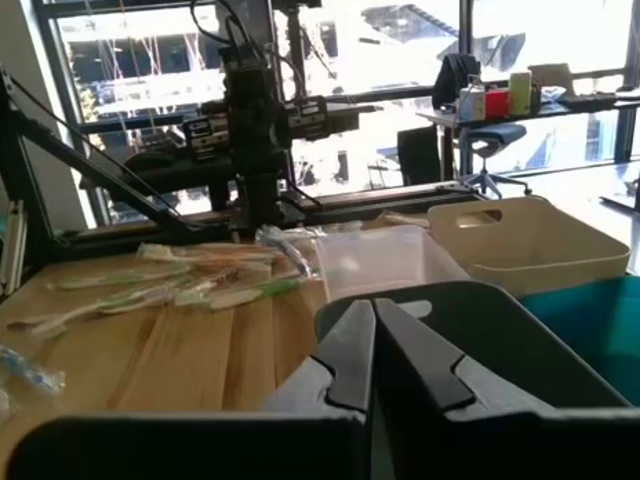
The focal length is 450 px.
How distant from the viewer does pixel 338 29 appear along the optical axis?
3436 mm

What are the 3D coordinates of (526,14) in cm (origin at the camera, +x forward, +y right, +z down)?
(345.6, 164.3, -179.6)

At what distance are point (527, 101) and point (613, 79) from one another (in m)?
2.09

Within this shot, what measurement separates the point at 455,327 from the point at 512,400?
304mm

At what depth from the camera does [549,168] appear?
3.71 meters

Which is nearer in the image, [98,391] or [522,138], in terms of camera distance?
[98,391]

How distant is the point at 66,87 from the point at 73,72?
0.409ft

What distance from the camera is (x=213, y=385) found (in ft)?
1.28

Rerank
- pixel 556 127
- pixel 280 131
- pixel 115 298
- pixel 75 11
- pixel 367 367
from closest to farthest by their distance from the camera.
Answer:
pixel 367 367, pixel 115 298, pixel 280 131, pixel 75 11, pixel 556 127

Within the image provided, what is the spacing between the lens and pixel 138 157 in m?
1.11

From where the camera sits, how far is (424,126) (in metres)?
3.44

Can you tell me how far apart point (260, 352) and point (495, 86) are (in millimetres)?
2460

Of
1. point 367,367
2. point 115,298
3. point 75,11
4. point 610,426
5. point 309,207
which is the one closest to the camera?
point 610,426

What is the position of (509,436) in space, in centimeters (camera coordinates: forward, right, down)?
(4.1, 1.8, 1.8)

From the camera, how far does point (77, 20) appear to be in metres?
3.27

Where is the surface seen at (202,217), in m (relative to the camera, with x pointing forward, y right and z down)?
(0.821, -0.213, -0.042)

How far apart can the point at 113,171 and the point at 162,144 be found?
0.42 m

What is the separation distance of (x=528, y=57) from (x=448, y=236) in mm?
3721

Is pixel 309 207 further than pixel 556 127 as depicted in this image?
No

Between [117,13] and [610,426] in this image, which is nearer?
[610,426]

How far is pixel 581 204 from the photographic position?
312.4 cm

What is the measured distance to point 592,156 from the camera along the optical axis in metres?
3.69

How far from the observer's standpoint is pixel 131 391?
15.56 inches
